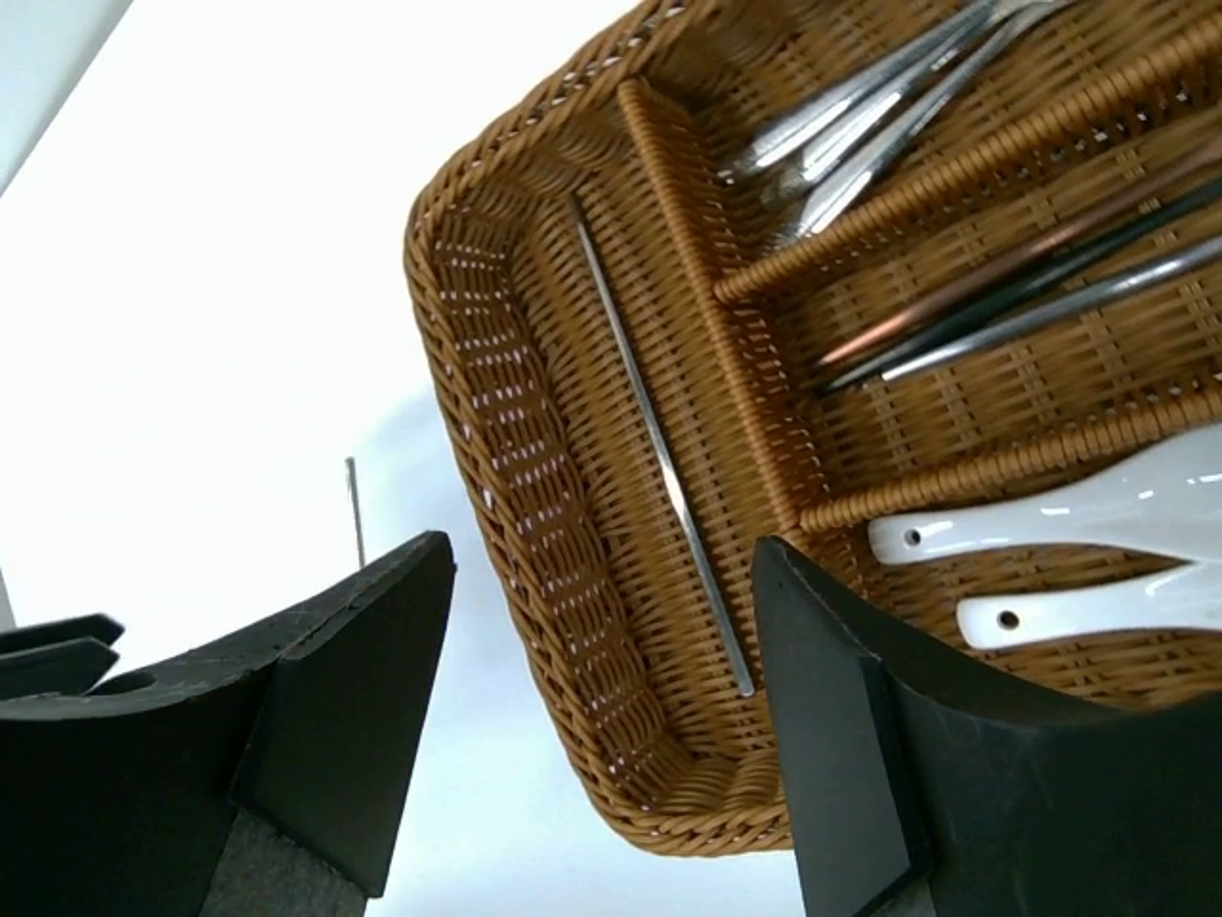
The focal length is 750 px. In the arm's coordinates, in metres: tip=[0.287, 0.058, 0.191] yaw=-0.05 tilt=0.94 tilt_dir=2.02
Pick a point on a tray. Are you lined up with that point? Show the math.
Tray: at (497, 478)
Going straight down, the gripper lands at: (850, 473)
Gap right in the picture ≈ -0.133 m
Gap up in the picture ≈ -0.006 m
Picture right, in the arm's axes = (cos(yaw), sin(yaw)) = (cos(-0.05), sin(-0.05)) = (0.999, -0.050)
Picture up, in the arm's axes = (-sin(yaw), cos(yaw)) = (0.050, 0.999)
Move = gap right * picture right + gap up * picture up = -0.133 * (0.999, -0.050) + (-0.006) * (0.050, 0.999) = (-0.133, 0.001) m
Target = tip + move = (0.287, 0.058) + (-0.133, 0.001) = (0.154, 0.059) m
Length of the move = sqrt((-0.133)^2 + 0.001^2) = 0.133 m
Lined up (within 0.02 m)? 0.133 >= 0.02, so no
